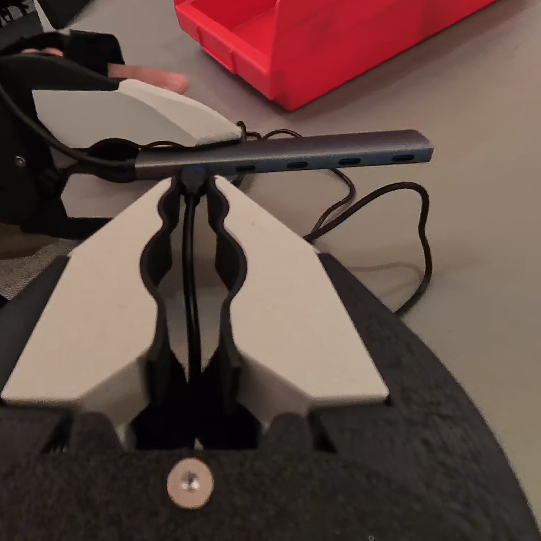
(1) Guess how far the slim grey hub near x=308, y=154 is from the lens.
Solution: ~153 millimetres
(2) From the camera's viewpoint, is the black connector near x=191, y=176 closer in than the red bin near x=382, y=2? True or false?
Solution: True
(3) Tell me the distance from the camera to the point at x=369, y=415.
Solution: ~69 millimetres
